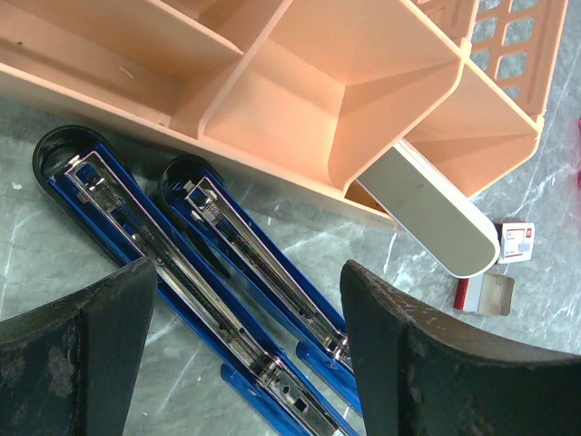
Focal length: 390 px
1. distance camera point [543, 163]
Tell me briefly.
Roughly 443 mm.
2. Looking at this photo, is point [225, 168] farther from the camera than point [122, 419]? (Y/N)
Y.
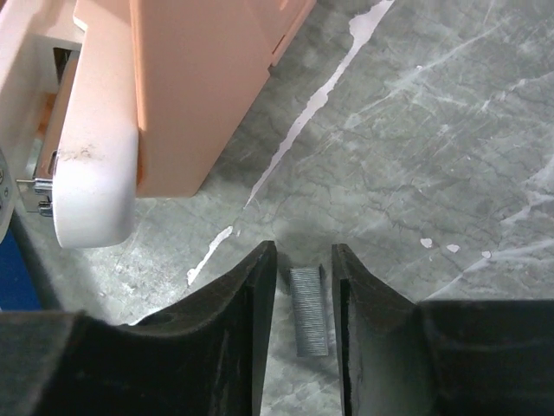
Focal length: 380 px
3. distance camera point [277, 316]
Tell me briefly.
Roughly 157 mm.
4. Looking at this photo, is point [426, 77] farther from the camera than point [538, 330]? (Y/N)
Y.
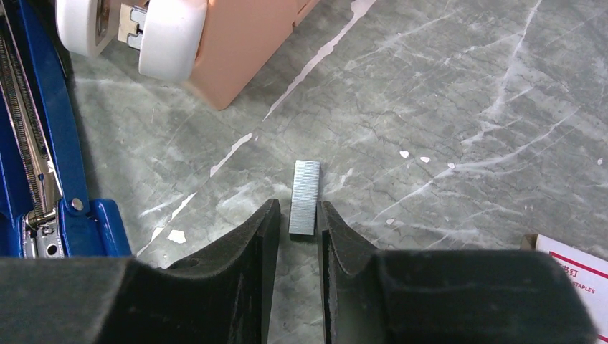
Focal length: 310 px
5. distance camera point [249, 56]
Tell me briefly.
Roughly 155 mm.
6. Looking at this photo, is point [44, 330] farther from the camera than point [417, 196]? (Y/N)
N.
